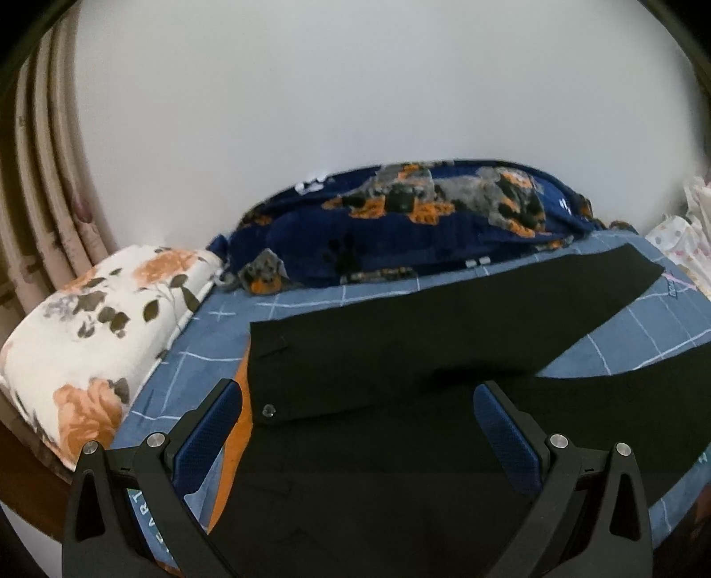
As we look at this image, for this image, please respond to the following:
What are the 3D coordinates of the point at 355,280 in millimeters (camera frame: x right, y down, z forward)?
(-3, -35, 470)

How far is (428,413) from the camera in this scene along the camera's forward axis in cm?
23.6

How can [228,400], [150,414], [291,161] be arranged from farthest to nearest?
[291,161]
[150,414]
[228,400]

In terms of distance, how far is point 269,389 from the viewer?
11.28 inches

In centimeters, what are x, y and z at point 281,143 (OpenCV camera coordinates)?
(-16.4, -34.4, 51.1)

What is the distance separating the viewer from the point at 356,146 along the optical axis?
1.687 feet

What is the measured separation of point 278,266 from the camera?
1.555 feet

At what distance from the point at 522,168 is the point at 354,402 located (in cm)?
57.9

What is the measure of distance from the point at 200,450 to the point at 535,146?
0.74m

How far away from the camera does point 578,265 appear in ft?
1.26

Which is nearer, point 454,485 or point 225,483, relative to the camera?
point 454,485

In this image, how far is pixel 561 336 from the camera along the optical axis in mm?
283

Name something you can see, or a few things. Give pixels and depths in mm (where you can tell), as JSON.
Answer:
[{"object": "floral pillow", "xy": [102, 329]}, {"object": "silver button", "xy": [268, 411], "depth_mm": 268}, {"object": "blue checked bedsheet", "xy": [645, 329]}]

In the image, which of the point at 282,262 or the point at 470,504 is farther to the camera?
the point at 282,262

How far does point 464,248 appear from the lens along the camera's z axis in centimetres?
42.5

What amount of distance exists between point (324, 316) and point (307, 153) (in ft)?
1.21

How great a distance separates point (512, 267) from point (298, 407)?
1.298 feet

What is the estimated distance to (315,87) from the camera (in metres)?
0.44
